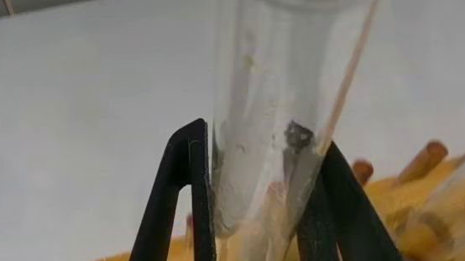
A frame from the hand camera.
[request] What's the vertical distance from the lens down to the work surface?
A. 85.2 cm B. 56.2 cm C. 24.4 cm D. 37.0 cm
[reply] C. 24.4 cm
